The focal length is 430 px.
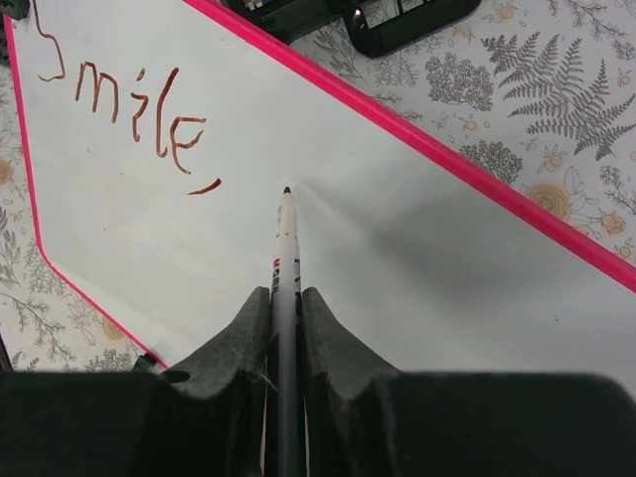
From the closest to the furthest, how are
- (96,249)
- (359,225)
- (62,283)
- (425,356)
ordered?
(359,225)
(425,356)
(96,249)
(62,283)

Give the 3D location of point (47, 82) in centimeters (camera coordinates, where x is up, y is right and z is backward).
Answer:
(9.3, -16.1, -24.4)

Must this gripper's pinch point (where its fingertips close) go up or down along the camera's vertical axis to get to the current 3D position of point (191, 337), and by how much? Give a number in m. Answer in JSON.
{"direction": "down", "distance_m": 0.054}

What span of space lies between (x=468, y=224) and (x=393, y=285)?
48 millimetres

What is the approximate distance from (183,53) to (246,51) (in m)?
0.035

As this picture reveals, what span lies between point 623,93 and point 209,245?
402 millimetres

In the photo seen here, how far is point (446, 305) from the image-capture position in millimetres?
193

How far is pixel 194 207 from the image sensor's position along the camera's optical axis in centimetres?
24.0

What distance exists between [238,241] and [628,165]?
0.365m

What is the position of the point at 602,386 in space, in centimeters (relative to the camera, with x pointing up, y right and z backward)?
(-1.2, 2.2, -3.5)

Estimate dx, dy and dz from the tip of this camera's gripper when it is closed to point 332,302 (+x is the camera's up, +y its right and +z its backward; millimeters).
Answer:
(-14, 18, -78)

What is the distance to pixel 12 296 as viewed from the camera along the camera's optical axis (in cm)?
41.3

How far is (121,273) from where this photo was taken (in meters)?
0.318

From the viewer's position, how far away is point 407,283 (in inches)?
7.77

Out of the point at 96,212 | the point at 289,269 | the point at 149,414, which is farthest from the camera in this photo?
the point at 96,212

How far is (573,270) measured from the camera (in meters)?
0.159

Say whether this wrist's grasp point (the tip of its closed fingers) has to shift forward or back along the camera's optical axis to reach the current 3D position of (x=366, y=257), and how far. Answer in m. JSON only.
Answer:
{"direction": "forward", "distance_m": 0.053}

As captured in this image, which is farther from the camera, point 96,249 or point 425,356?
point 96,249

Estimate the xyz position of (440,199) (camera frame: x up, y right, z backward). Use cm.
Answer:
(1.5, 4.7, -17.0)

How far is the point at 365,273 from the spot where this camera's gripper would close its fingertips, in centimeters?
6.7

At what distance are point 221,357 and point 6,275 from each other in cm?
44.9

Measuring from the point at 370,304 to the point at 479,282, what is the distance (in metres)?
0.055

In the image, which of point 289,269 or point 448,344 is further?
point 448,344

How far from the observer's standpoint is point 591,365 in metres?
0.172

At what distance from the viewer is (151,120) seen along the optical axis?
22.0 cm

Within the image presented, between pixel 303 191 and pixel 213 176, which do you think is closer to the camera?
pixel 303 191

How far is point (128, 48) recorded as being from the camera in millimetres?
202
